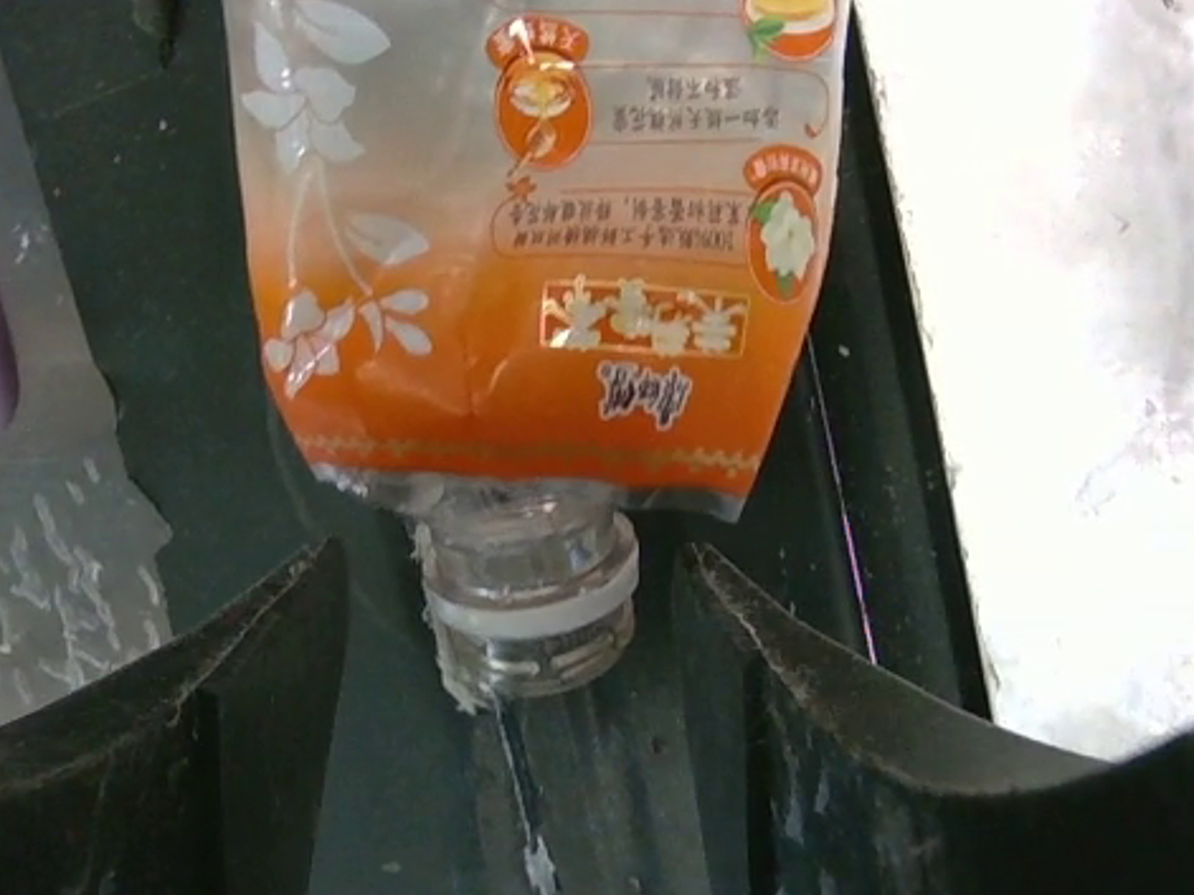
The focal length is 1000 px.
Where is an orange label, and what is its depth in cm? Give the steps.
Location: (541, 138)
Edges: (239, 159), (835, 159)
Apparent size = 835 - 239 = 596 px
Actual size ≈ 6.6 cm
Depth = focal length · actual size / apparent size = 1000 · 6.6 / 596 = 11.1 cm
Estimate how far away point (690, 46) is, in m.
0.104
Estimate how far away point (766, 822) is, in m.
0.089
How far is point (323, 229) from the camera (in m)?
0.109
